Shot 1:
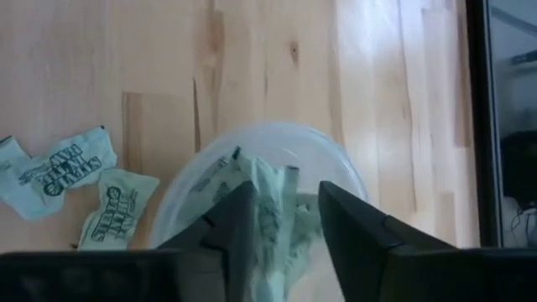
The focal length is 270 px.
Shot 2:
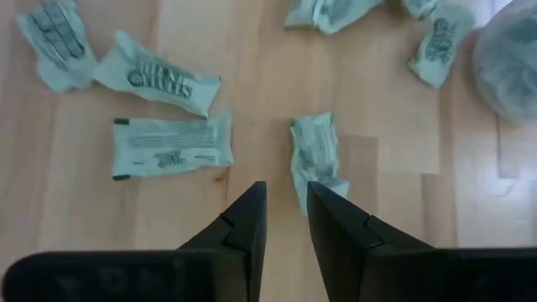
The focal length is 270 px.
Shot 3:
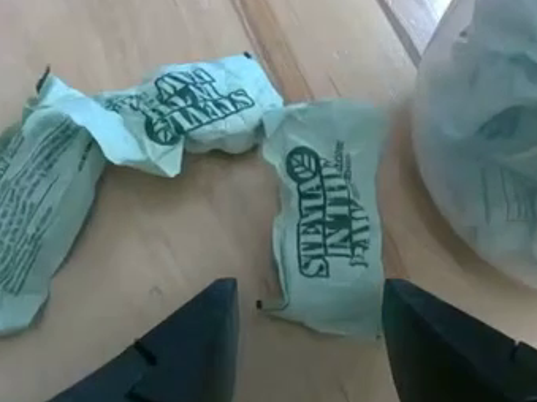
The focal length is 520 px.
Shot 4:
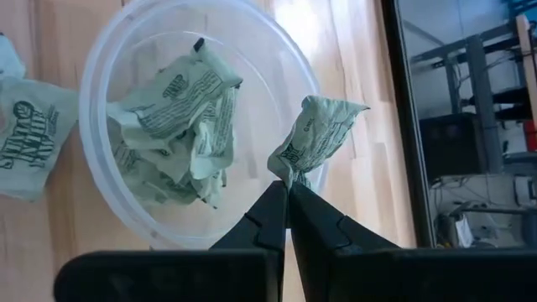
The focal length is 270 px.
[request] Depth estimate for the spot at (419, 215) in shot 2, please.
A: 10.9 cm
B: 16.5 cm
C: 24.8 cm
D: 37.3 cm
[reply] B
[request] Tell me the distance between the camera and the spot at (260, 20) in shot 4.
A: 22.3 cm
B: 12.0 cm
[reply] B
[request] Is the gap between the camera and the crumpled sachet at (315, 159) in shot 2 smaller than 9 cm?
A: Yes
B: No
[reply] B
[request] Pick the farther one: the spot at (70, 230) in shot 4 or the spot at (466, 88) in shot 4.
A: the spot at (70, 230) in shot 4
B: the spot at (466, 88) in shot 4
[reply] B
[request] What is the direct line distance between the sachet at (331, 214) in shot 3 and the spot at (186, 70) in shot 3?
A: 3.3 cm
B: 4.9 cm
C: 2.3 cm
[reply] B
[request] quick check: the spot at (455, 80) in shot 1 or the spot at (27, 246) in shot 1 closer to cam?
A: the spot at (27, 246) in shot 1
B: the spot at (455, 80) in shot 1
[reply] A
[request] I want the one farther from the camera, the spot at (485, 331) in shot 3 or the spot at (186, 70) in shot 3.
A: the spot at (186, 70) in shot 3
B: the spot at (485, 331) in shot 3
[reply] A
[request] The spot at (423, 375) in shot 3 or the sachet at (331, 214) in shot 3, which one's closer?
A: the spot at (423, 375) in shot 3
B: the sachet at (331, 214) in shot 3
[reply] A
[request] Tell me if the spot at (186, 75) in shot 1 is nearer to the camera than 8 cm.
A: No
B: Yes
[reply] A
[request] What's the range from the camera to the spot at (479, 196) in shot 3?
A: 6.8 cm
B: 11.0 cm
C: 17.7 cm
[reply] B
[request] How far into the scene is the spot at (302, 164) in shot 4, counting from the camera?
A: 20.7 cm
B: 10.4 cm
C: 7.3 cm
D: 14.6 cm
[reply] B
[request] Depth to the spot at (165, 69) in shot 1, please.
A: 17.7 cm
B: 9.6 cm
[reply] A
